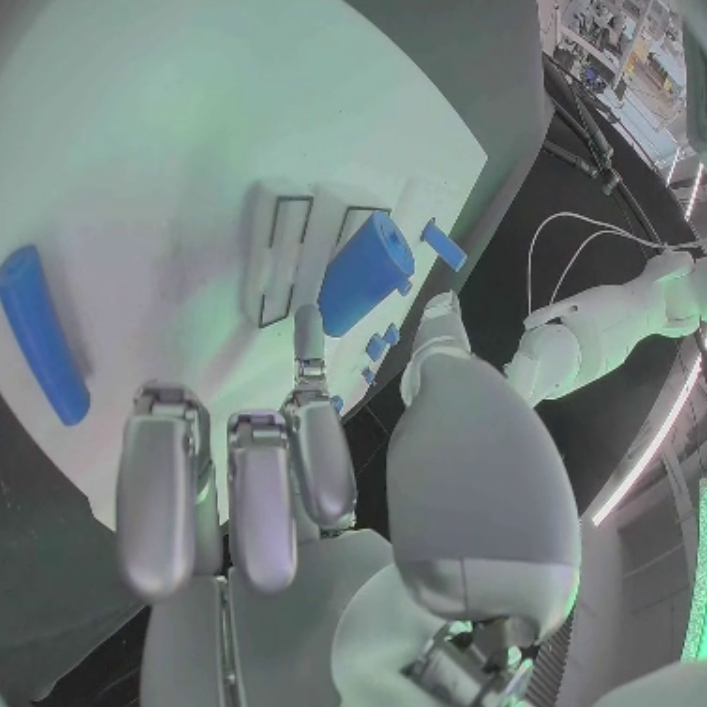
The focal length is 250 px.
Find the depth of the surface at column 385, row 179. Answer in centimetres.
14.2
Estimate how far from the lens the surface at column 400, row 115 is. Answer in centimetres.
11.6
Now determine: the slotted white block at column 284, row 255 or the surface at column 203, row 152, which is farther from the camera?
slotted white block at column 284, row 255
